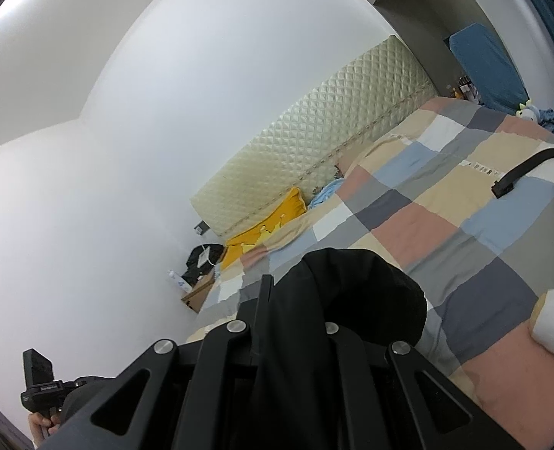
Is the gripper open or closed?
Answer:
It can't be clearly told
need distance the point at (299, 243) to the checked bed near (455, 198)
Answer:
0.68 m
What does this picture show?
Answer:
A tilted view of a bedroom shows a bed with a patchwork checked cover and a pale quilted headboard, with black gripper parts in the foreground.
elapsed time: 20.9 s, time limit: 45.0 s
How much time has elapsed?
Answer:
The elapsed time is 20.9 s.
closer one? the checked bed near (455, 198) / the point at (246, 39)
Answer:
the checked bed near (455, 198)
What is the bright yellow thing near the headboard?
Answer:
A pillow or cushion
